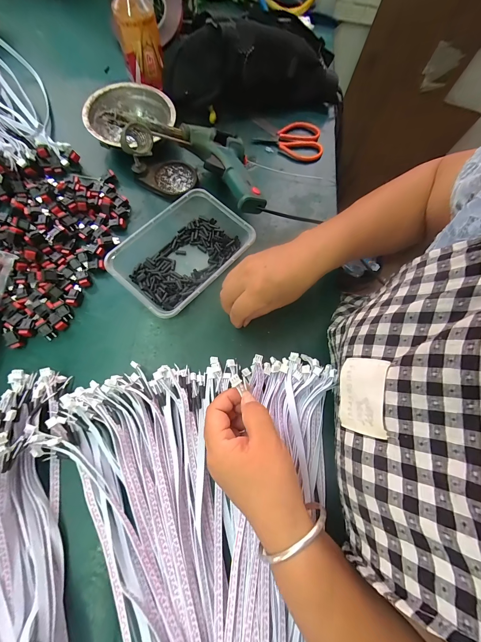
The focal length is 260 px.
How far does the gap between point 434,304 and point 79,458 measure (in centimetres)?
34.3

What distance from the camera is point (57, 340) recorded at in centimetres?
30.2

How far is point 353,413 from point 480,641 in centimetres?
11.7

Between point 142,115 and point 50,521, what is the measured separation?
54.4cm

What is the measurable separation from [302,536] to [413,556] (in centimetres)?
6.7

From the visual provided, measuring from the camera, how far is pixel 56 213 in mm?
335

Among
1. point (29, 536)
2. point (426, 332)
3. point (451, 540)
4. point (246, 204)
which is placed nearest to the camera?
point (451, 540)

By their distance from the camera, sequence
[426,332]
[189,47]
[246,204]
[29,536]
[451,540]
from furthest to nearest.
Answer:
[189,47], [246,204], [29,536], [426,332], [451,540]

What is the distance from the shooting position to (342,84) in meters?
0.608

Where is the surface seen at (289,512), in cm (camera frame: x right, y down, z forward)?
(3.5, 13.8, 18.4)

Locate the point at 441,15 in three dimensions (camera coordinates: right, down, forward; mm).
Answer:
(368, -560, 469)

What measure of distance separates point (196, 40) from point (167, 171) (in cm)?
17.8

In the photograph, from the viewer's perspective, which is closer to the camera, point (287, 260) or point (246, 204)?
point (287, 260)

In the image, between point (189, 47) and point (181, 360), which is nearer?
point (181, 360)

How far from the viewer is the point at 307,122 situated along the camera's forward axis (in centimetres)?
42.5

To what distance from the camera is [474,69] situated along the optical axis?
524 mm

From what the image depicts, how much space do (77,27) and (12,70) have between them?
20.1 cm

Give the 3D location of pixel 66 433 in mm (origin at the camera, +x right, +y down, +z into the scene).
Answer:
(-175, 113, 257)

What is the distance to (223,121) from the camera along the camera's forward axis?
0.429 metres

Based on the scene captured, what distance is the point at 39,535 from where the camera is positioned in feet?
0.770

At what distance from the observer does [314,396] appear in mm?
280

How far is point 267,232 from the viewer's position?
0.380 meters
